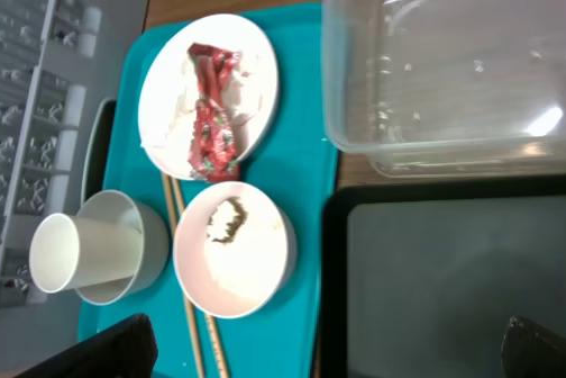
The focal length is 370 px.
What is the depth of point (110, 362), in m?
0.08
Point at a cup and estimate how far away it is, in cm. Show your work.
Location: (84, 254)
Endpoints: (85, 218), (85, 286)
Size in pixels = 286 - 218 = 68 px
True size ~ 6.6 cm
Depth = focal length * true size / size in pixels = 370 * 6.6 / 68 = 35.9 cm
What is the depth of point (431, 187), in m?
0.31
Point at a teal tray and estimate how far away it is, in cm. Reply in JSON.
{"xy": [268, 339], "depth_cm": 34.8}
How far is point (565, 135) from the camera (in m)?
0.19
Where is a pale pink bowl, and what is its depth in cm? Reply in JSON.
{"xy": [224, 304], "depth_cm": 33.1}
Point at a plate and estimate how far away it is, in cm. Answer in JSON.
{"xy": [226, 32], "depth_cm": 40.3}
